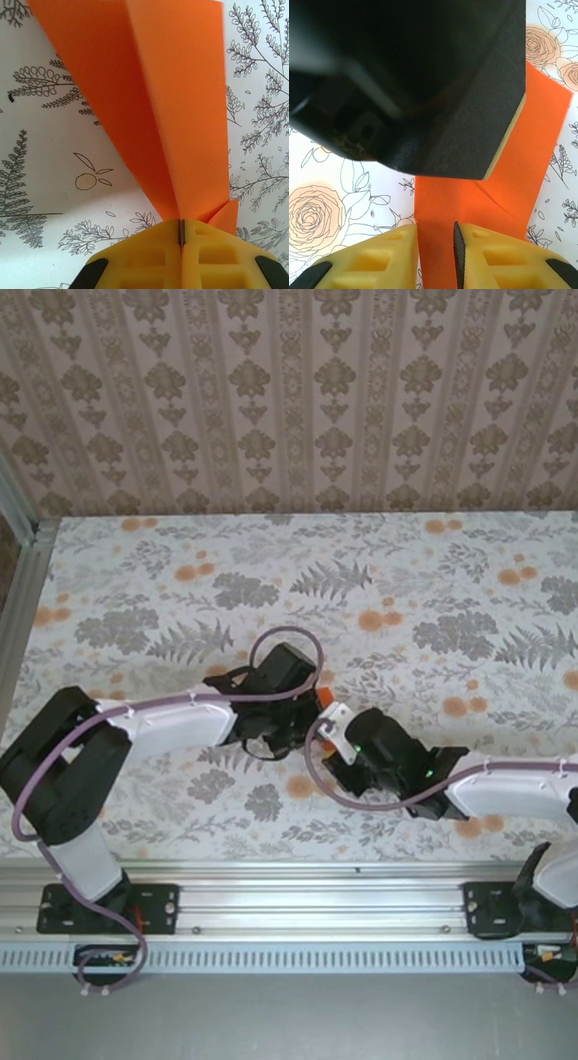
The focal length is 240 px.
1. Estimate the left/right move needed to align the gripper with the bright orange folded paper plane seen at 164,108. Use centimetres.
left by 0.7
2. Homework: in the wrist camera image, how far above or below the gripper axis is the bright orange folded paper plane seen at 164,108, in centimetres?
up by 4.3
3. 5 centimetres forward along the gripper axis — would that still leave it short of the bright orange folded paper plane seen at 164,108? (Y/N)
N.
